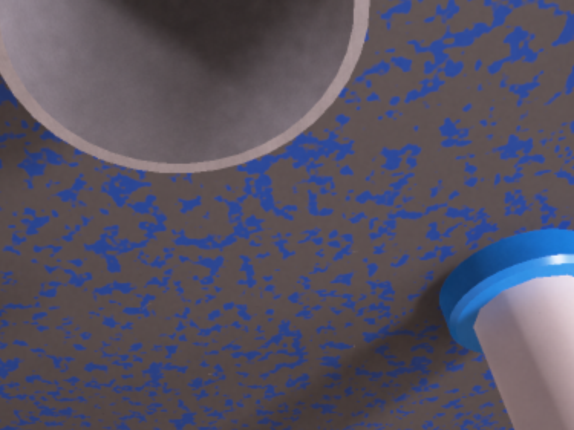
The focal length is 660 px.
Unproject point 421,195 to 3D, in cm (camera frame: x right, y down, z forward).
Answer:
(6.3, -1.0, 31.5)

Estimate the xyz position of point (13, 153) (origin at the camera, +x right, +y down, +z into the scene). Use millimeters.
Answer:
(-113, -25, 262)

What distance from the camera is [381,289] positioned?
366mm

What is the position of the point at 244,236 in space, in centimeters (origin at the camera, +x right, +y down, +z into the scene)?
(-2.1, 1.0, 31.9)

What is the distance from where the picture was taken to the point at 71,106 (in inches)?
5.58

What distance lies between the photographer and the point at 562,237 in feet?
1.128

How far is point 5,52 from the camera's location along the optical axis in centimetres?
12.2

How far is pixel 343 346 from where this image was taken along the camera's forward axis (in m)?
0.404

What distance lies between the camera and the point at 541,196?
0.328 meters

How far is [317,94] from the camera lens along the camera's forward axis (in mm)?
143

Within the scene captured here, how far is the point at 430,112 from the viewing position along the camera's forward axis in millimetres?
278

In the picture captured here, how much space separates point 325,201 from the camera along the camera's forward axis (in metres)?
0.309
